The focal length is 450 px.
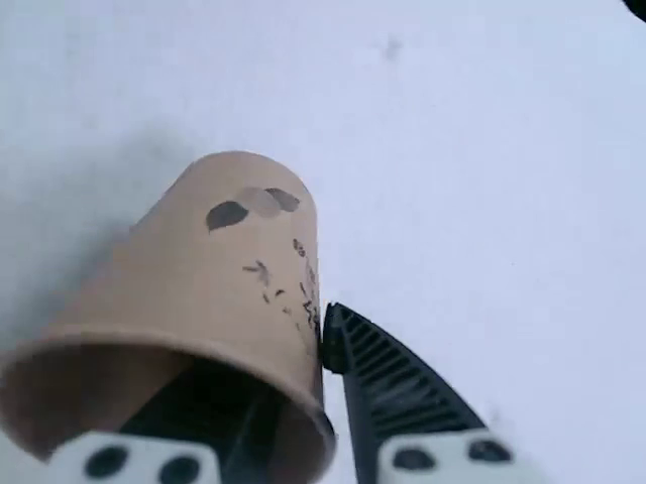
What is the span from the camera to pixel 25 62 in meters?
0.162

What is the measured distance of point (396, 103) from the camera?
0.808ft

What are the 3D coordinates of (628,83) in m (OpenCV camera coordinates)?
(0.227, -0.122, 0.349)

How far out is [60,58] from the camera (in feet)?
0.549

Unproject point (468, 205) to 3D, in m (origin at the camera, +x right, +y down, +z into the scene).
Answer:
(0.079, -0.022, 0.264)

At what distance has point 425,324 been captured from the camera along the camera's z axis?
9.33 inches

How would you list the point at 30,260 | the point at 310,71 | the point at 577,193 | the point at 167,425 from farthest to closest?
the point at 577,193
the point at 310,71
the point at 30,260
the point at 167,425

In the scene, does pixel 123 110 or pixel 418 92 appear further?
pixel 418 92

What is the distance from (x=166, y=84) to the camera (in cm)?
18.6

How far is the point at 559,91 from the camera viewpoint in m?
0.315

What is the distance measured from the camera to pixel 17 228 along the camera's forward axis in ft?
0.512

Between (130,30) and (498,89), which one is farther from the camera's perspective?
(498,89)

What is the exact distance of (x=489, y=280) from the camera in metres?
0.264

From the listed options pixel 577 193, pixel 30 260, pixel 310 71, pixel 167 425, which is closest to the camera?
pixel 167 425

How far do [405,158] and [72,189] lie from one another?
15.7 cm

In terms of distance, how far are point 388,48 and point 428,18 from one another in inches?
1.61

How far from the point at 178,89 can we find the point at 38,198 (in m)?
0.068

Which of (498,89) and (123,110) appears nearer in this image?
(123,110)

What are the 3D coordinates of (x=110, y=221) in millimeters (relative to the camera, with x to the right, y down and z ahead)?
(-83, -8, 171)

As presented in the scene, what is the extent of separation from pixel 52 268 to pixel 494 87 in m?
0.259

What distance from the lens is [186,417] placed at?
0.086 metres

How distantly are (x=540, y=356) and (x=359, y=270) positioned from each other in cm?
13.5
